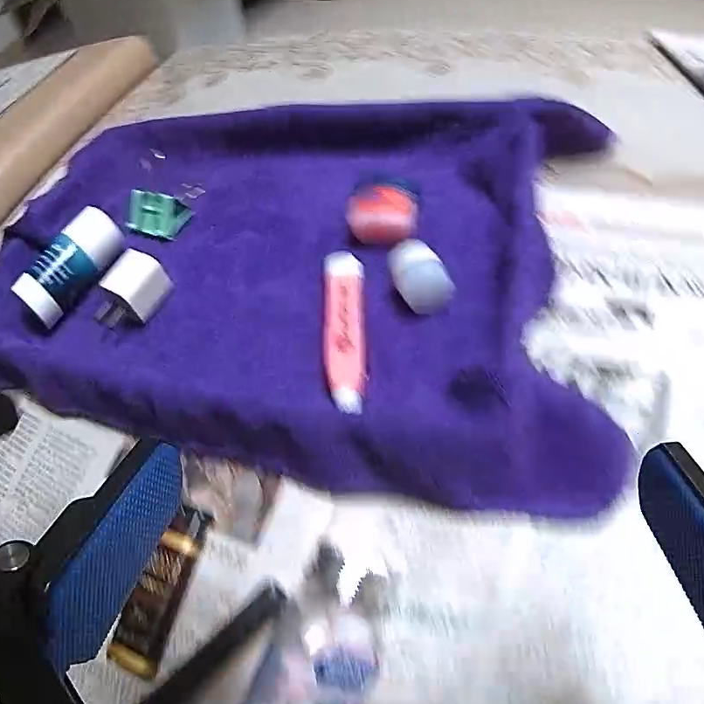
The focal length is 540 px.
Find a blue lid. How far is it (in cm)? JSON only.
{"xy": [401, 186], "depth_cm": 28.2}
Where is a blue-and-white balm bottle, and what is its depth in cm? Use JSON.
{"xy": [67, 264], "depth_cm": 27.2}
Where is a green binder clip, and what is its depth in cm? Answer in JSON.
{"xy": [155, 214], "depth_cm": 31.3}
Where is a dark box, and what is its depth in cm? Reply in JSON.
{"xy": [162, 594], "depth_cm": 16.7}
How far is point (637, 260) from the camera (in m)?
0.257
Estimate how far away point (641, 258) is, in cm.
25.8
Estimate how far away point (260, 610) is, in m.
0.155
